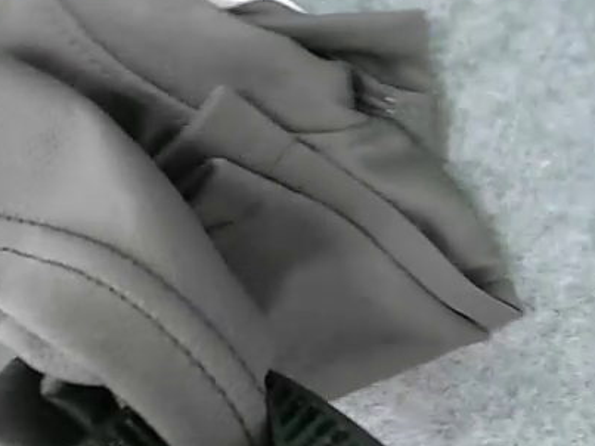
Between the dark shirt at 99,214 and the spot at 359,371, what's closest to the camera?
The dark shirt at 99,214.
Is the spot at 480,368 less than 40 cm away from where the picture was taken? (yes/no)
Yes.
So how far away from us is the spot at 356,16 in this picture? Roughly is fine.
15 cm.
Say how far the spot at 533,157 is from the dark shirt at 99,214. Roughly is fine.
12 cm.
